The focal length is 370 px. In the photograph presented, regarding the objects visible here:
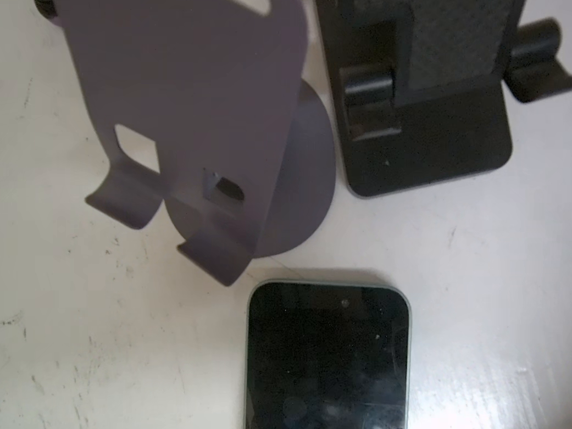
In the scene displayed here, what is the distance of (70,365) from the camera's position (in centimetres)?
17.8

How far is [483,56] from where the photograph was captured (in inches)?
4.49

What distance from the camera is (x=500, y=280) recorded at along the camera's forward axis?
0.157 meters

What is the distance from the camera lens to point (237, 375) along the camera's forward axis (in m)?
0.168

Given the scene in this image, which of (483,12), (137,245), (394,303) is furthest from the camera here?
(137,245)

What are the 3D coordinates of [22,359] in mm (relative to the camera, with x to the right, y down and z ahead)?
(-130, 68, 181)

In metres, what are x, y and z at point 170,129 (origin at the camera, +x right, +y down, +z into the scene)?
(-0.030, -0.020, 0.099)

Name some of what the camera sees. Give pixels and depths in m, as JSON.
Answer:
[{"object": "black stand", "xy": [428, 64], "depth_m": 0.114}, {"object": "empty grey stand", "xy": [182, 93], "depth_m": 0.088}]

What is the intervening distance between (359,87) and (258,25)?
0.060 metres

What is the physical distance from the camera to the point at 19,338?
0.596 feet

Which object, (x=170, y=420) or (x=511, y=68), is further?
(x=170, y=420)

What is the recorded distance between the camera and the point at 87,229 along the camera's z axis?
181 mm

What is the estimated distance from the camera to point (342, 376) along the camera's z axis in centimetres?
15.6

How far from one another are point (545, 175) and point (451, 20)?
9.3 cm

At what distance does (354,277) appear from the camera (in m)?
0.164

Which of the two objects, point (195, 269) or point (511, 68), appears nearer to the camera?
point (511, 68)

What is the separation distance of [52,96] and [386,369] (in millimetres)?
198

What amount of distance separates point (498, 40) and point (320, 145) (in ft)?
0.249
